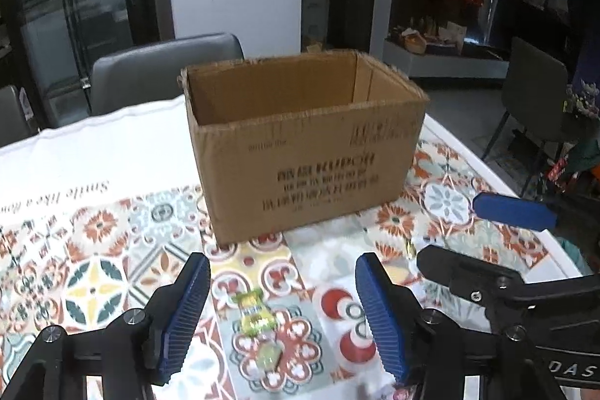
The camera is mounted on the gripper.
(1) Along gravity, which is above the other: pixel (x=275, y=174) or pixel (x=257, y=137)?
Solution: Pixel (x=257, y=137)
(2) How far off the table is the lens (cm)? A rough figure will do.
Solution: Approximately 27 cm
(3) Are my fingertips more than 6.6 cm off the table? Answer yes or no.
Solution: Yes
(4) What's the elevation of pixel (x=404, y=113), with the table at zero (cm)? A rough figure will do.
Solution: Approximately 14 cm
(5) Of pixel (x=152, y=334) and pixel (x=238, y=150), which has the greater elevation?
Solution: Pixel (x=152, y=334)
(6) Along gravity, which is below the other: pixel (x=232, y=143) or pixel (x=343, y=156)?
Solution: Pixel (x=343, y=156)
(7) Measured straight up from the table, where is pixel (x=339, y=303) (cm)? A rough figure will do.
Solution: Approximately 0 cm
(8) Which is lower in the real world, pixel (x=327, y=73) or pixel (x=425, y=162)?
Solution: Pixel (x=425, y=162)
